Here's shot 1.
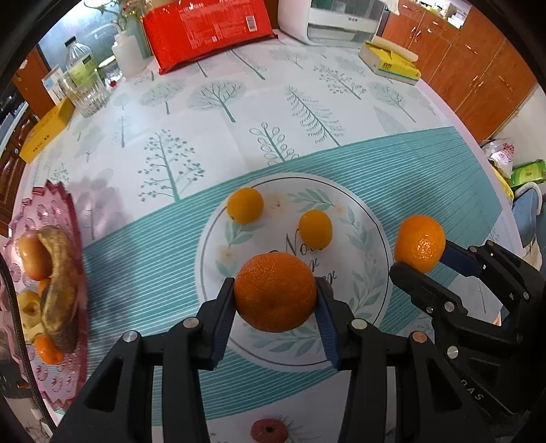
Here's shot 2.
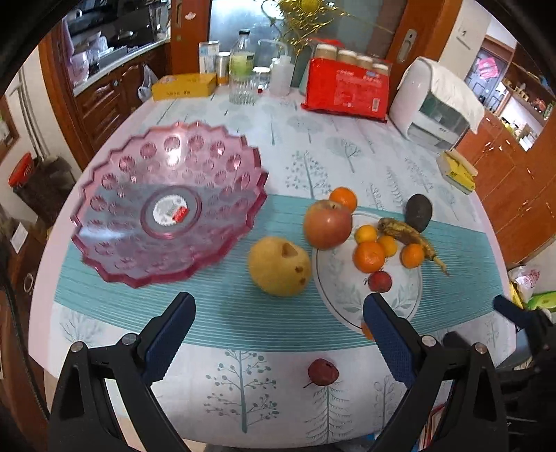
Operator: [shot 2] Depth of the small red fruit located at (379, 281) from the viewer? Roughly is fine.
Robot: 26 cm
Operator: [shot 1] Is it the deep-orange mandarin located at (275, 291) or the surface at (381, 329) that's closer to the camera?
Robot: the deep-orange mandarin located at (275, 291)
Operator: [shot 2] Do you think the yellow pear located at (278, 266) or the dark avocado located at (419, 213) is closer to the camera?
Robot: the yellow pear
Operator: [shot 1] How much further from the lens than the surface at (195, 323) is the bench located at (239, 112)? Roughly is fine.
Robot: 18 cm
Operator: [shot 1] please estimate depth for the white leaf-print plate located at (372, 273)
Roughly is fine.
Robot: 20 cm
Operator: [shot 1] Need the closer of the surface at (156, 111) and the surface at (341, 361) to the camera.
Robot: the surface at (341, 361)
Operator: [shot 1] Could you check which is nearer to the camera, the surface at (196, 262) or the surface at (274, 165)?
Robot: the surface at (196, 262)
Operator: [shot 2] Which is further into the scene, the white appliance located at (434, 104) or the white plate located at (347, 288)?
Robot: the white appliance
